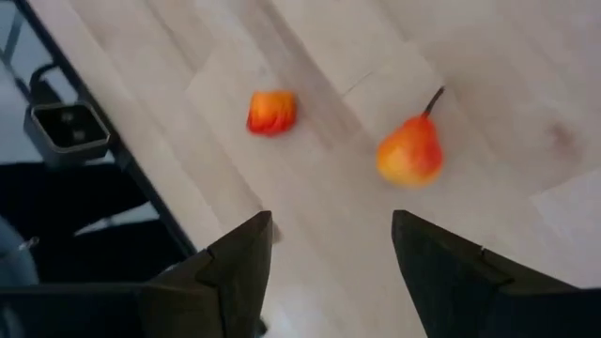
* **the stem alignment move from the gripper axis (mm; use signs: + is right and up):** (59, 40)
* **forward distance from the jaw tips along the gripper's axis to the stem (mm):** 58
